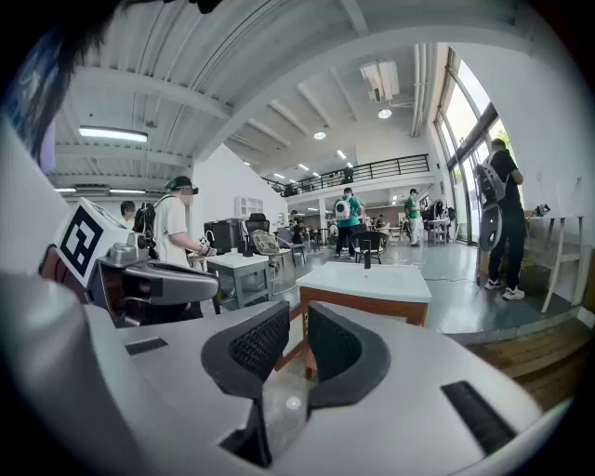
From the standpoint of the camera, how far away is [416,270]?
0.652 meters

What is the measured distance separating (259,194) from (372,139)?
5.517 meters

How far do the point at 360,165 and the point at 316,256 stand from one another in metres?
4.943

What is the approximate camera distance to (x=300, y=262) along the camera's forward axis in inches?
123.11

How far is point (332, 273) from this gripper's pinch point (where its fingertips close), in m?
0.767

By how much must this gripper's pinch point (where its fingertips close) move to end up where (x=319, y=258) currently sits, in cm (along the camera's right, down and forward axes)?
(50.2, 54.1, 326.5)

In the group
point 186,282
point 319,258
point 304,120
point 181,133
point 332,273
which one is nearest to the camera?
point 186,282

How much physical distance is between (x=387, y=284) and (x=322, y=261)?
253.4 cm

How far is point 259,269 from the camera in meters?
1.324

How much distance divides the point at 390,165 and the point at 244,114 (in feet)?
19.291

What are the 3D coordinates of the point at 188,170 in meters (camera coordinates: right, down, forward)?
(-2.794, -1.614, 2.858)

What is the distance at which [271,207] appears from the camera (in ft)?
17.906

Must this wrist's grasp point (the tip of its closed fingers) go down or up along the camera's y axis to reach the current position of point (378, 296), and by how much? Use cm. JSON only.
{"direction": "down", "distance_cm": 19.3}

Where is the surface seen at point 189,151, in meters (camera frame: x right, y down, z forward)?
(-2.428, -1.847, 2.394)

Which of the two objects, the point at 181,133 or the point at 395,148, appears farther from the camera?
the point at 395,148

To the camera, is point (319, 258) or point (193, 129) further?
point (319, 258)

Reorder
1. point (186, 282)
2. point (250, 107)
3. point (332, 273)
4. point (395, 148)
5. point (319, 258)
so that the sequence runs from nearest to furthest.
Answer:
point (186, 282)
point (332, 273)
point (250, 107)
point (319, 258)
point (395, 148)

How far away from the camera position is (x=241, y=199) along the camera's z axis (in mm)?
4179

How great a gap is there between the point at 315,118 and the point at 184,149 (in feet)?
19.001

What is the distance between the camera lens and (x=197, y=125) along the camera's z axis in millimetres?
1730

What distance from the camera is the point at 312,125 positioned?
6.047 meters

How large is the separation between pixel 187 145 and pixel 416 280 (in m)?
3.899

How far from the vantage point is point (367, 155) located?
559.6cm

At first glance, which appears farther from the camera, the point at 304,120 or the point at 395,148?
the point at 304,120

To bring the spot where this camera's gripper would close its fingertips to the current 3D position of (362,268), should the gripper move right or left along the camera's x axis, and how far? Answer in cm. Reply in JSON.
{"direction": "right", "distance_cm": 41.2}

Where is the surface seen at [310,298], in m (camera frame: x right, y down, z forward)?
(0.062, 0.330, 0.684)

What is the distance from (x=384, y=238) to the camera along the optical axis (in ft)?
5.581
